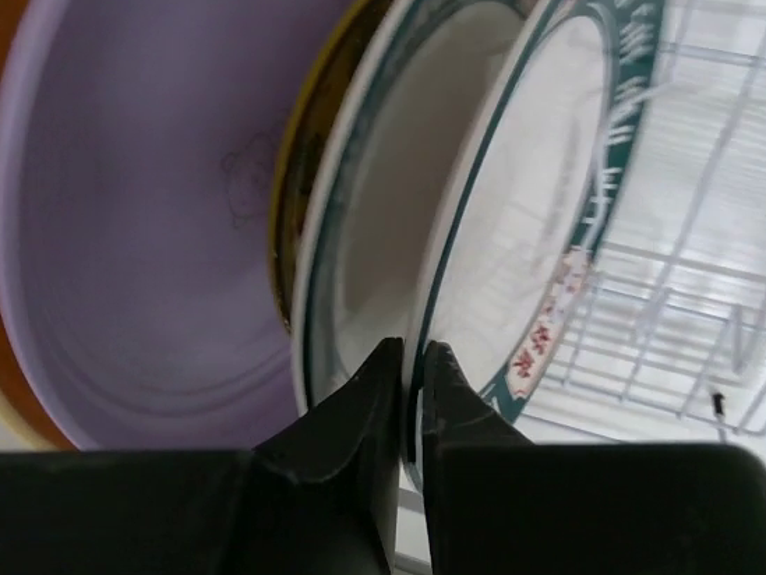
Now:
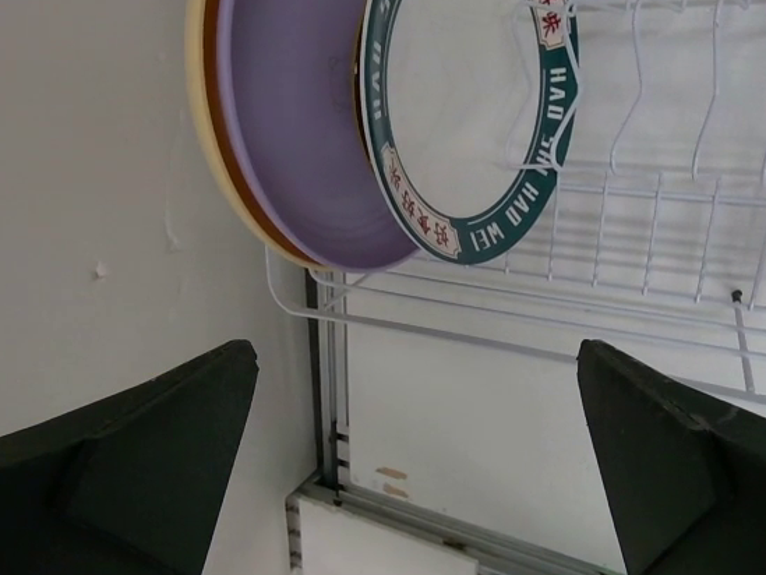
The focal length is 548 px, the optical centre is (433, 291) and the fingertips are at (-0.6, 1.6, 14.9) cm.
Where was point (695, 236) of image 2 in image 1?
[685, 334]
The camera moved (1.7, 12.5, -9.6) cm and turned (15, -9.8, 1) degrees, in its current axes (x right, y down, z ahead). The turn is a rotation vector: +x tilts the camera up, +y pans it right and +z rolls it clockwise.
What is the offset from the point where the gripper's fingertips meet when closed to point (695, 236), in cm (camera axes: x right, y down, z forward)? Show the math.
In image 1: (685, 334)
Lens distortion: small
Without the rotation = (685, 334) rotated by (-15, 9.8, -1) degrees = (833, 492)
Disparity in y = 492 - 236 = 256 px
Pixels from centre = 492 - 291 = 201 px
Depth = (focal length * move down - pixels from centre * move ahead) / disparity = (548 * 12.5 - 201 * (-9.6)) / 256 = (6850 - (-1929.6)) / 256 = 8779.6 / 256 = 34.3 cm
Right of the camera = (x - centre x) * depth / focal length = (695 - 433) * 34.3 / 548 = 16.4 cm
Down from the camera = (y - centre y) * depth / focal length = (236 - 291) * 34.3 / 548 = -3.4 cm
From the fingertips = (right, down, depth) - fingertips = (16.4, -3.4, 34.3) - (-0.6, 1.6, 14.9) = (17.0, -5.0, 19.4) cm
Would the fingertips close on that exact spot? no
